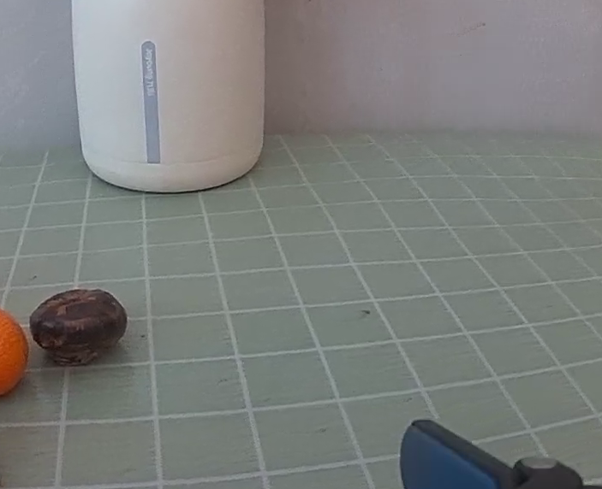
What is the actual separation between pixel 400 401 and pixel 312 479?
0.057 meters

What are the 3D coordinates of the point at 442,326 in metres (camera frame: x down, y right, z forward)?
(0.039, 0.069, 0.305)

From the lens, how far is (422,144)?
51.4 centimetres

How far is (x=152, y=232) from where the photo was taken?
365 millimetres

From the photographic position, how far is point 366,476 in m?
0.220

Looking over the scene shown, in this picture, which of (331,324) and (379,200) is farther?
(379,200)

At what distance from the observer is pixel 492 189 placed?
45.1cm

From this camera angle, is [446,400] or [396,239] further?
[396,239]

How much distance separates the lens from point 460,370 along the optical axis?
0.276m

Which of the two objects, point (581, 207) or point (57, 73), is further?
point (57, 73)

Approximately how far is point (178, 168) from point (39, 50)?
0.594 feet

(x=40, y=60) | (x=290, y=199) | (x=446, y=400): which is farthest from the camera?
(x=40, y=60)

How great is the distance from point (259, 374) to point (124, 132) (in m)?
0.200

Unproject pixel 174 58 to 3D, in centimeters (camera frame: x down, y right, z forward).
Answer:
(-11.3, -7.4, 36.7)

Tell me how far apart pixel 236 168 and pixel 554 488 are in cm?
36.1

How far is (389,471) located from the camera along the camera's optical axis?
222mm

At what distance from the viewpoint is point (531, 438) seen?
0.239 meters

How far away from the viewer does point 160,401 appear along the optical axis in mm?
245

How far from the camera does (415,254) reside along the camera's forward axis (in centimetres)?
36.4

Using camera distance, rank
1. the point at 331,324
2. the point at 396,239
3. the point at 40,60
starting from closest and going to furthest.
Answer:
the point at 331,324, the point at 396,239, the point at 40,60

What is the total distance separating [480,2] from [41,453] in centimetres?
49.9

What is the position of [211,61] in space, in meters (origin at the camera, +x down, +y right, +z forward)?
(-0.113, -0.053, 0.379)

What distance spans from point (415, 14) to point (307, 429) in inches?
15.70
